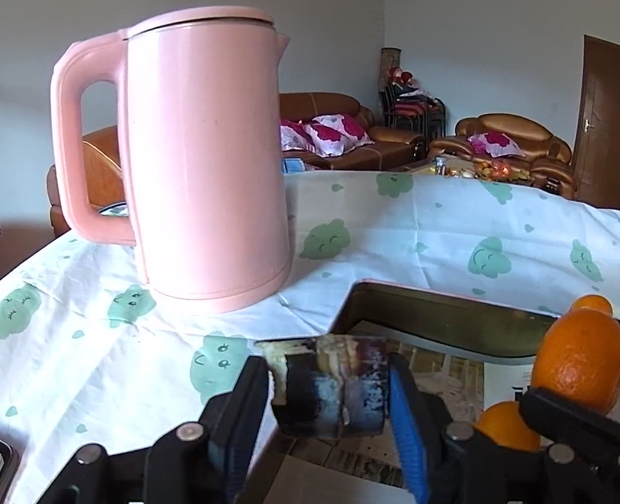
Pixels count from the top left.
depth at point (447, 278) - 12.3 inches.
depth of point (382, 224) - 14.5 inches.
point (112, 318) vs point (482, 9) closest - Point (112, 318).
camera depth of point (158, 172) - 8.9 inches.
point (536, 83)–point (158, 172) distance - 173.9 inches.
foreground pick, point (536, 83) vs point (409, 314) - Point (409, 314).
